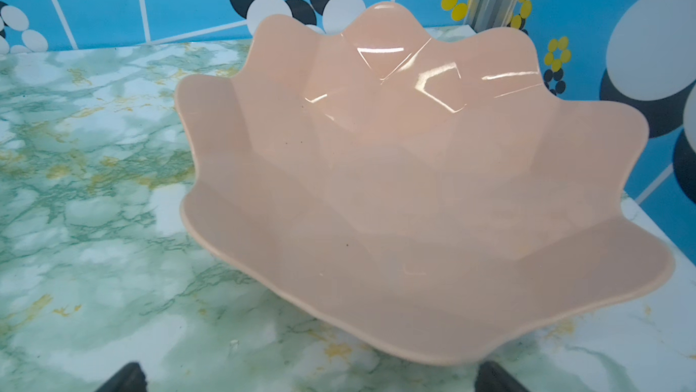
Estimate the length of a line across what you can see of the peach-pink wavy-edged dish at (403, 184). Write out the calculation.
Physical size: about 21.8 cm
Opposite edges: (180, 211), (638, 158)
Size in pixels = sqrt((638 - 180)^2 + (211 - 158)^2) = 461 px
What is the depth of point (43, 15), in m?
0.371
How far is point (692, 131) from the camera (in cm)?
24.6
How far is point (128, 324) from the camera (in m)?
0.177
